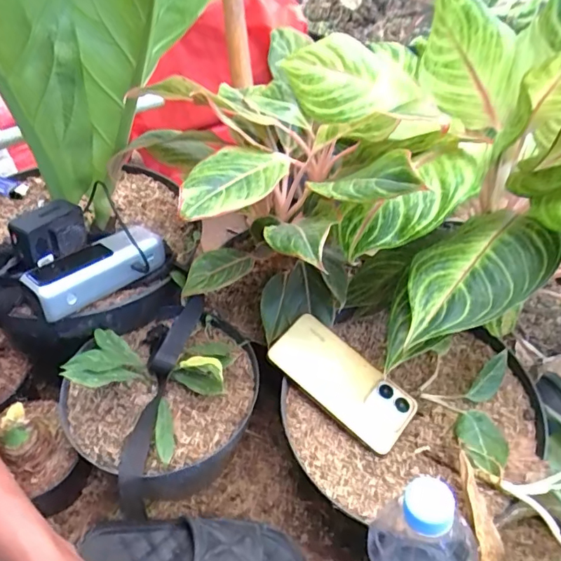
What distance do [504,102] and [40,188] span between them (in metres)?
0.617

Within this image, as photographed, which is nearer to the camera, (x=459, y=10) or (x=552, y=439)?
(x=459, y=10)

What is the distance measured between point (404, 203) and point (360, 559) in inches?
17.10

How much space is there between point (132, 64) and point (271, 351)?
33.9cm

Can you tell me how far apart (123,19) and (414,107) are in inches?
11.56

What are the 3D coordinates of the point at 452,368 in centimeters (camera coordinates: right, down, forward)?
(19.9, 10.2, 56.9)

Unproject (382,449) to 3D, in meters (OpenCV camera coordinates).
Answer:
(0.108, 0.179, 0.523)

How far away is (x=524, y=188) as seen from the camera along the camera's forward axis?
0.448m

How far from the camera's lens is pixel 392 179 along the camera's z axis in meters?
0.403

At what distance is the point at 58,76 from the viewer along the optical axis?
1.585ft

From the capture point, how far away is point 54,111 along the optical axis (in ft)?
1.676

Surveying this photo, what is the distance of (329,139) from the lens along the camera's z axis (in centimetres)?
49.1

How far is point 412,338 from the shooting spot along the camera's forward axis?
1.443 feet

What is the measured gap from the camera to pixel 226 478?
2.110ft

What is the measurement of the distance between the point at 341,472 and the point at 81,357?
29.3cm

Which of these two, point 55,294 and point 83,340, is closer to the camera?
point 55,294

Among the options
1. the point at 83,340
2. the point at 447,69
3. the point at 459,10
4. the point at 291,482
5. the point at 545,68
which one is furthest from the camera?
the point at 291,482

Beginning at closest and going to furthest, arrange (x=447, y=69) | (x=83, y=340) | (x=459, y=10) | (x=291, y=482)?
1. (x=459, y=10)
2. (x=447, y=69)
3. (x=83, y=340)
4. (x=291, y=482)

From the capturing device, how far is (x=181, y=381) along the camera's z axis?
0.561 metres

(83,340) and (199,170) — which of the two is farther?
(83,340)

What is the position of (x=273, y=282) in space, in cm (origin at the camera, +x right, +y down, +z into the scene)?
(-0.9, 0.2, 60.6)

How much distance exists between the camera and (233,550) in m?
0.539

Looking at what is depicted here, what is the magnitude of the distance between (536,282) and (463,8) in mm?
265
